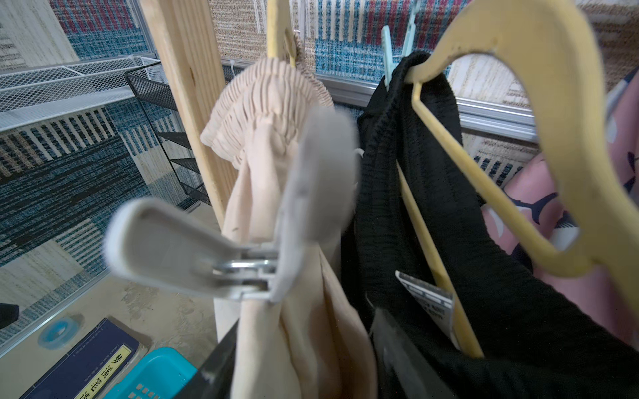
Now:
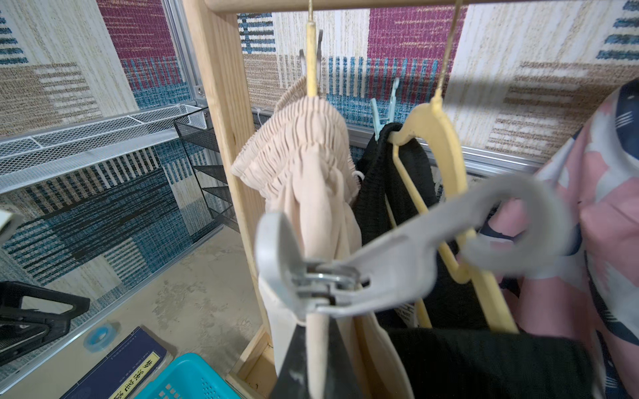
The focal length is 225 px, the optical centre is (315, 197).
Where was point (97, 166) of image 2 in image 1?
[29, 131]
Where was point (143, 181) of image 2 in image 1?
[96, 152]
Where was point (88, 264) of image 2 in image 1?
[35, 251]
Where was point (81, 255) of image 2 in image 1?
[24, 241]
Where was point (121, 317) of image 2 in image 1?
[83, 308]
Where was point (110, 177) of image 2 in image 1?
[50, 146]
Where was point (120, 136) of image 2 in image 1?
[55, 93]
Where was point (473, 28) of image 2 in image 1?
out of view
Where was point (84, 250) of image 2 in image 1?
[28, 235]
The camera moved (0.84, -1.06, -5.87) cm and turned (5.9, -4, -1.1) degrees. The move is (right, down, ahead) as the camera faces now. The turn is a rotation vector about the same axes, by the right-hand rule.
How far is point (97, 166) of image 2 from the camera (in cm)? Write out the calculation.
Same point in image 1: (29, 131)
Lens distortion: small
Without the rotation = (29, 131) rotated by (-5.9, 4, 1.1) degrees = (74, 155)
Disparity in x = 74 - 97 = -23 px
Pixels from centre = 74 - 315 = -241 px
Depth = (focal length * move right - pixels from centre * move ahead) / disparity = (225 * 0.84 - (-241) * (-5.87)) / (-23) = (189 - 1414.67) / (-23) = -1225.67 / (-23) = 53.3 cm
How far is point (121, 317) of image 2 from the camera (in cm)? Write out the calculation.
Same point in image 1: (83, 308)
Lens distortion: small, but non-square pixels can throw off triangulation
Depth by eye ~ 55.7 cm
